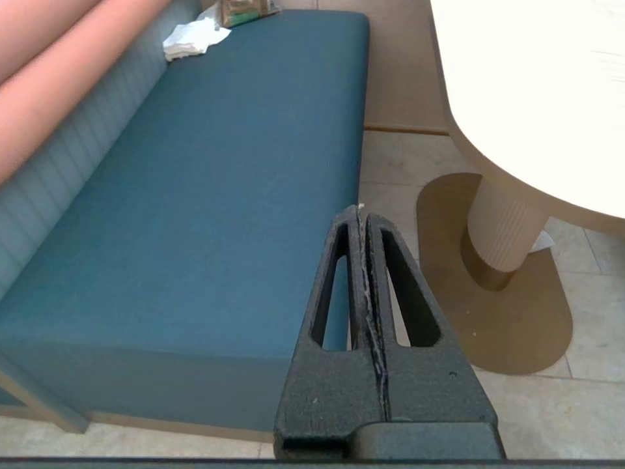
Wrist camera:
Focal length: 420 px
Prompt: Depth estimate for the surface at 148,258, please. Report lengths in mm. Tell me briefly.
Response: In this image, the depth of the surface at 148,258 is roughly 657 mm.

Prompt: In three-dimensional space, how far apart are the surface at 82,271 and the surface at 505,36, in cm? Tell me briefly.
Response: The distance of the surface at 82,271 from the surface at 505,36 is about 67.6 cm.

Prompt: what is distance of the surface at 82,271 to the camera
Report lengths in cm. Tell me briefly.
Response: Relative to the camera, the surface at 82,271 sits at a depth of 64.1 cm.

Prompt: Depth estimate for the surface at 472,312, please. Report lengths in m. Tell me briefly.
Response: The distance between the lens and the surface at 472,312 is 1.134 m.

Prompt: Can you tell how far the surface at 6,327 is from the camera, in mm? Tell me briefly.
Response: In this image, the depth of the surface at 6,327 is roughly 576 mm.

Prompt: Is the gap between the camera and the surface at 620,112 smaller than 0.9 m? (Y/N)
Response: Y

